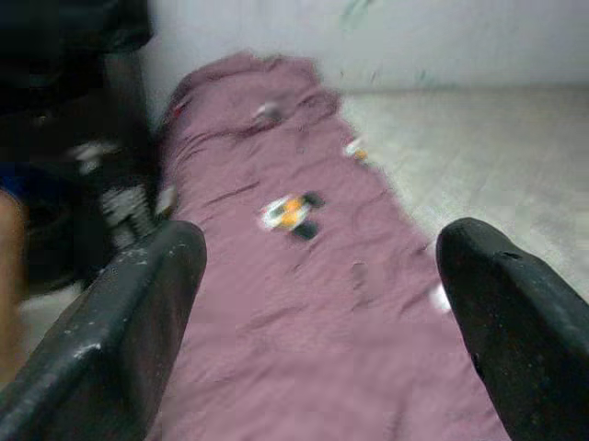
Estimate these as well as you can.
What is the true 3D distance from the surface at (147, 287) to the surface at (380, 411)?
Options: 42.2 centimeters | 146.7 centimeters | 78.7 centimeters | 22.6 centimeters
42.2 centimeters
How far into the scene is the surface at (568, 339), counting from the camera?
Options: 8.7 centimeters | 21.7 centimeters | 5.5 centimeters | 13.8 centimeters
5.5 centimeters
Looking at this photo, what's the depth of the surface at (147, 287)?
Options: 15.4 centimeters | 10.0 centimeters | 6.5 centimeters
6.5 centimeters
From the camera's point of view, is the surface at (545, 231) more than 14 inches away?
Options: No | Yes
Yes
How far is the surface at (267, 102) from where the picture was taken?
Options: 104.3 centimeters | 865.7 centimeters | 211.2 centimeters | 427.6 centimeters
104.3 centimeters
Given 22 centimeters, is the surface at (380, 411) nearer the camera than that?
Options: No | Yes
No
